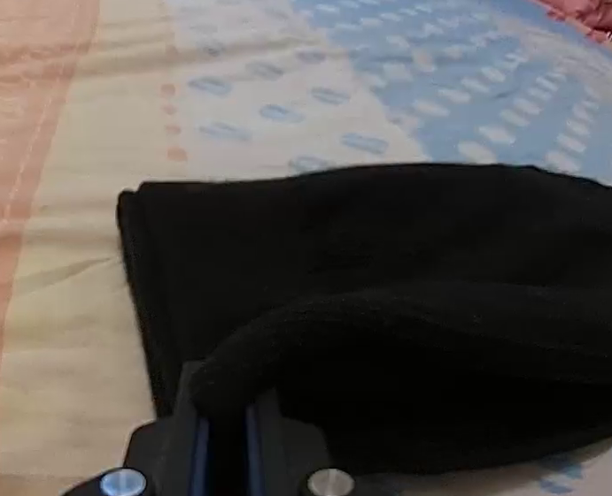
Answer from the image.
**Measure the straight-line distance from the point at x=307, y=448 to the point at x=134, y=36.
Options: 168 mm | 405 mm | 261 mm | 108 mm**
405 mm

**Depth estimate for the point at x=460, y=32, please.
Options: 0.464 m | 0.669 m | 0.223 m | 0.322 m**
0.669 m

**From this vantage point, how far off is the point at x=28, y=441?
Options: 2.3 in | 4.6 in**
4.6 in

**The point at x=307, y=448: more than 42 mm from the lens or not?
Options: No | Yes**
Yes

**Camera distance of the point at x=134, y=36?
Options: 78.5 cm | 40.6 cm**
40.6 cm

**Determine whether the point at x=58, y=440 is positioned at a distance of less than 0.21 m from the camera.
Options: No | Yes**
Yes

